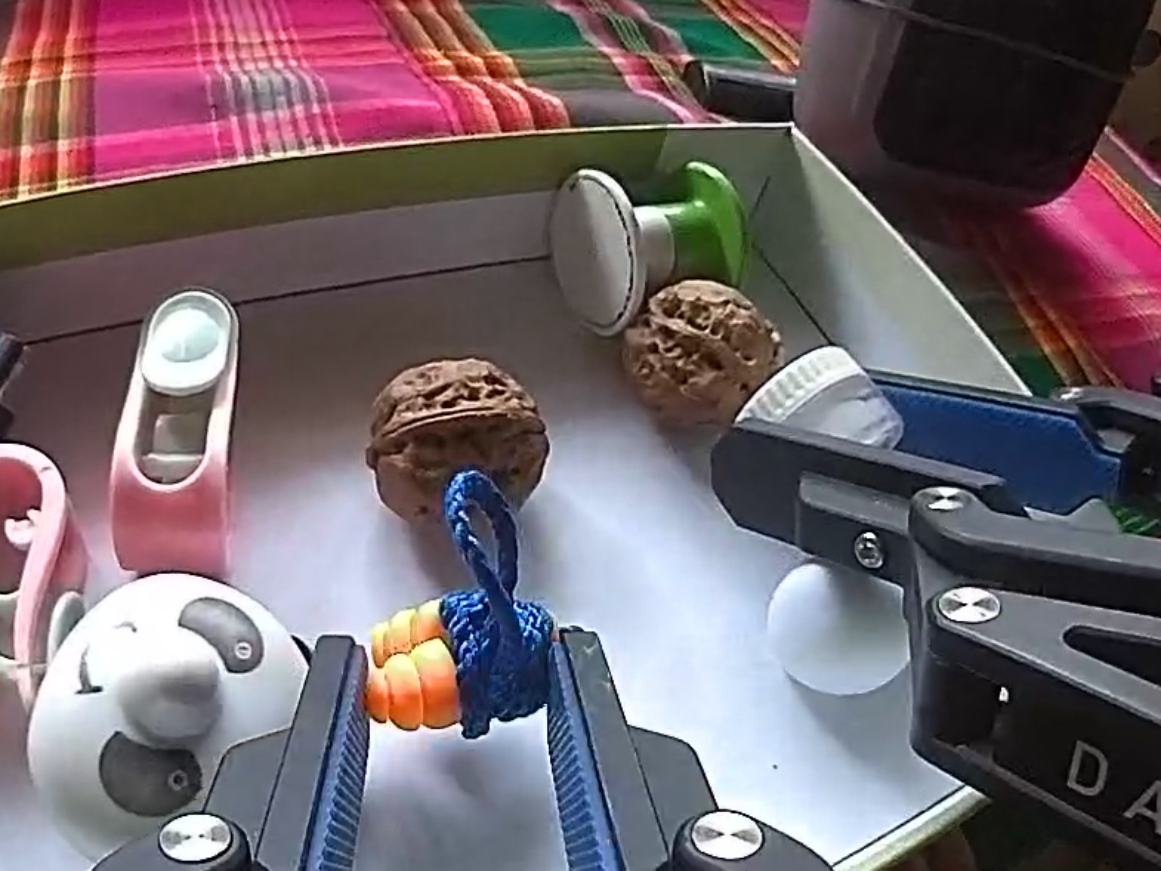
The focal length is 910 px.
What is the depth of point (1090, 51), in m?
0.208
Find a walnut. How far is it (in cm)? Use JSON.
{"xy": [456, 434], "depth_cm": 14.2}
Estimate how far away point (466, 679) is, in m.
0.113
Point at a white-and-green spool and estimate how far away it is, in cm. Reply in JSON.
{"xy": [648, 231], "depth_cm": 17.6}
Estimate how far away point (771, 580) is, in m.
0.159
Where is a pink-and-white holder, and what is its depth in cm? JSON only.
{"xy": [175, 423], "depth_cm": 14.0}
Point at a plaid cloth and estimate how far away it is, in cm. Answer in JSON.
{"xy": [308, 19], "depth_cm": 27.8}
